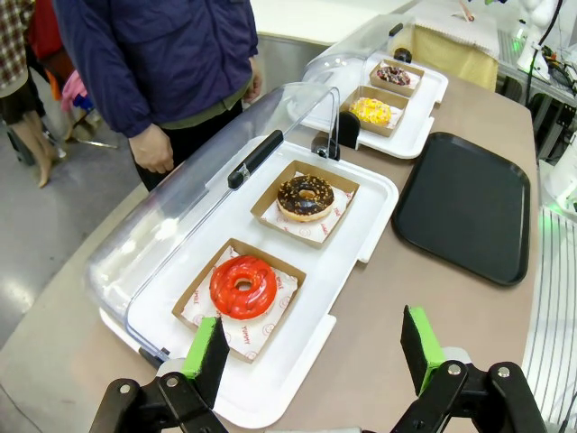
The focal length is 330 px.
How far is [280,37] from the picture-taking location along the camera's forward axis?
1.097 m

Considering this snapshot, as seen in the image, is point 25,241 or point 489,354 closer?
point 489,354

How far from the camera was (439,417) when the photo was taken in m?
0.069

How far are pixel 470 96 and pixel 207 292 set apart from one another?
88.9 cm

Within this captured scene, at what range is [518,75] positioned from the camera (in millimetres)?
1332

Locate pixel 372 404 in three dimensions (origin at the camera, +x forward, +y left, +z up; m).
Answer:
(0.358, -0.106, -0.230)

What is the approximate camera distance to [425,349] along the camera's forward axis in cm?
10.2

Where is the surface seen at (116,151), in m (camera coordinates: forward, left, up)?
(2.178, 1.284, 0.525)

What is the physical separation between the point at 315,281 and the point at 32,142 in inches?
94.54

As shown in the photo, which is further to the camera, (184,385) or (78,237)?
(78,237)

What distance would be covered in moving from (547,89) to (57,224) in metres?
3.040

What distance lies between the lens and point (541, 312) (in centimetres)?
53.7

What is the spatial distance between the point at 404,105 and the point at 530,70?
3.333 feet

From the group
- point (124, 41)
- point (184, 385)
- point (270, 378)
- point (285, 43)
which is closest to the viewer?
point (184, 385)

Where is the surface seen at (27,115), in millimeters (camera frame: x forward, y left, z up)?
(1643, 1790, 723)

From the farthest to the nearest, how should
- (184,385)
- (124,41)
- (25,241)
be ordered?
(25,241)
(124,41)
(184,385)

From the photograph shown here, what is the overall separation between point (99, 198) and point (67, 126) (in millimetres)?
1024

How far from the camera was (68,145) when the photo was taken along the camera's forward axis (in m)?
2.281

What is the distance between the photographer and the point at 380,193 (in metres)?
0.563

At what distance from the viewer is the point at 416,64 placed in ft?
3.014

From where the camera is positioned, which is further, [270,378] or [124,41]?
[124,41]

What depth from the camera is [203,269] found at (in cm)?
44.7

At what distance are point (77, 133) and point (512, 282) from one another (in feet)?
9.442
